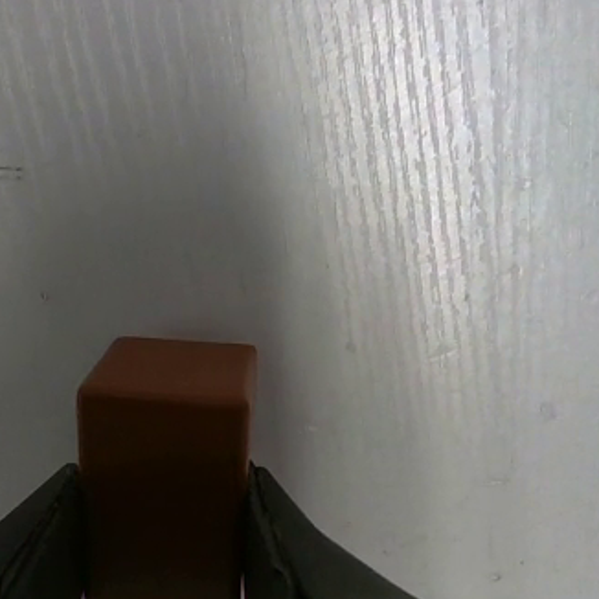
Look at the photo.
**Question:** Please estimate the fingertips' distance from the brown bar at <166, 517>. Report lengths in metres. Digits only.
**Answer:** 0.021

